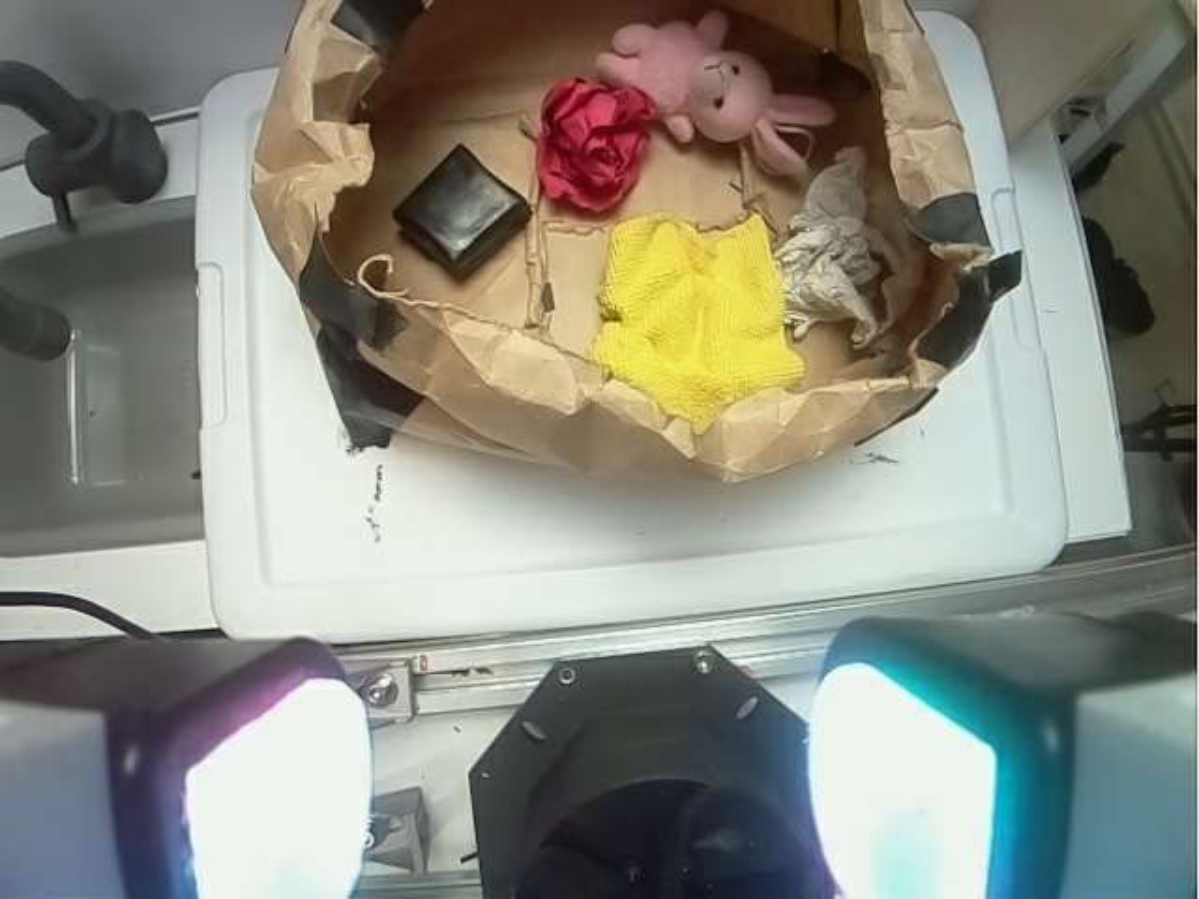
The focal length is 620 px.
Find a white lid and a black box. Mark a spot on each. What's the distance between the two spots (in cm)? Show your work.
White lid: at (621, 527), depth ≈ 29.0 cm
Black box: at (461, 208), depth ≈ 28.1 cm
Difference across the image ≈ 16.4 cm
Depth difference = 29.0 − 28.1 = 0.9 cm
Total distance = √(difference across the image² + depth difference²) = √(16.4² + 0.9²) = 16.4 cm
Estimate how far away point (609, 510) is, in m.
0.291
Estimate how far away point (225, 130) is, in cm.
30.7
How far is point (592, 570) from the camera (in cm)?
28.9
